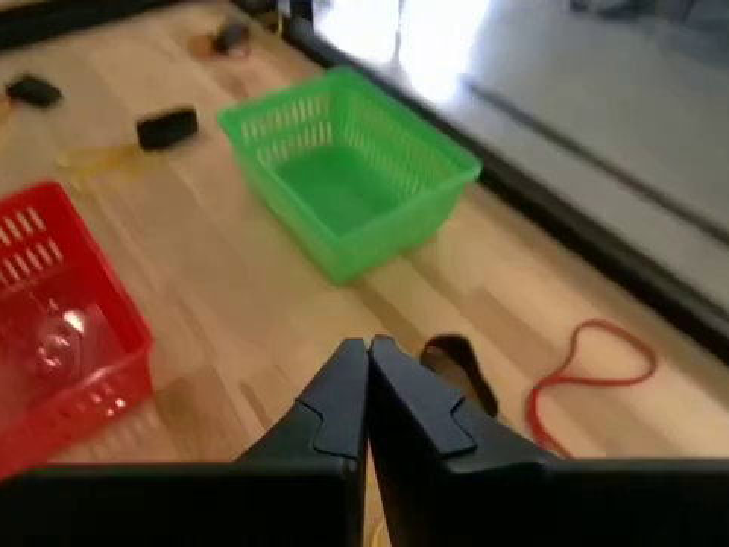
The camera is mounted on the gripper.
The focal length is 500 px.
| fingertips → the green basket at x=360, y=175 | 28.9 cm. |
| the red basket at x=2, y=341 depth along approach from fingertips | 16.1 cm. |
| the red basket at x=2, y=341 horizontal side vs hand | Left. |
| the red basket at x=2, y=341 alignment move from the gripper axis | Left 20.1 cm, down 8.3 cm. |
